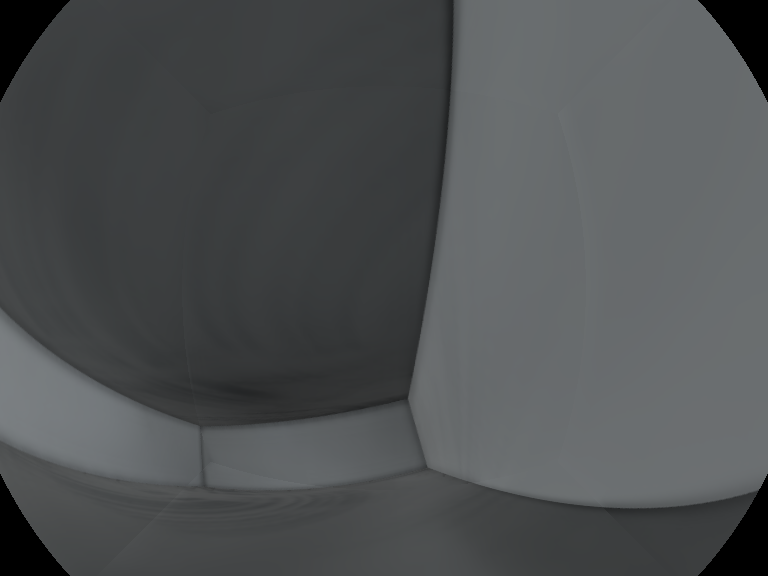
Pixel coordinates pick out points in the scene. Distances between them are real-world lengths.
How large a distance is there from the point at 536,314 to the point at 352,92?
109 mm

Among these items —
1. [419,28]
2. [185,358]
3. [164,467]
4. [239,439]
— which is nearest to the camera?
[419,28]

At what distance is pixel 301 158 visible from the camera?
0.101m

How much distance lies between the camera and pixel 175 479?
0.300 m

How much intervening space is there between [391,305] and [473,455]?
0.455 ft

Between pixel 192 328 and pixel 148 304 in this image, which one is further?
pixel 192 328

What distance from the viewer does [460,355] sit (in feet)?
0.521

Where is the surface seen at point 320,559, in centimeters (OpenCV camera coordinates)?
(-2.7, 11.7, 6.3)

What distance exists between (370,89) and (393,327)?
200mm

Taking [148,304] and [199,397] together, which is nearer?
[148,304]

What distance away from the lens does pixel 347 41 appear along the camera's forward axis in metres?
0.065

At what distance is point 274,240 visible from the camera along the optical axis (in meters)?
0.133

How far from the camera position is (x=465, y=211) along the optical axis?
4.42 inches

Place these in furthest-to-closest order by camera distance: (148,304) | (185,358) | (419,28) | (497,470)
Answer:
1. (185,358)
2. (148,304)
3. (497,470)
4. (419,28)

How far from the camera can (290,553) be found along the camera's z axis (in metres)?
0.069

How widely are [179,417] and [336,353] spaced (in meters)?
0.476

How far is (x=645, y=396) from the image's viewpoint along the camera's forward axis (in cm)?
3.3

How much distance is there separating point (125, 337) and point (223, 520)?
0.625ft

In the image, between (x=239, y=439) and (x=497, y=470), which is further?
(x=239, y=439)

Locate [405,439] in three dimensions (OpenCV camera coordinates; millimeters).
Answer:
(45, 314, 468)

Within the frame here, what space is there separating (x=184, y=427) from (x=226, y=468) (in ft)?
0.447

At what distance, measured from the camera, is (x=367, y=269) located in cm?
17.1

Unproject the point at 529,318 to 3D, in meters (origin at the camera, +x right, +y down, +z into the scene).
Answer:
(0.051, 0.011, 0.080)
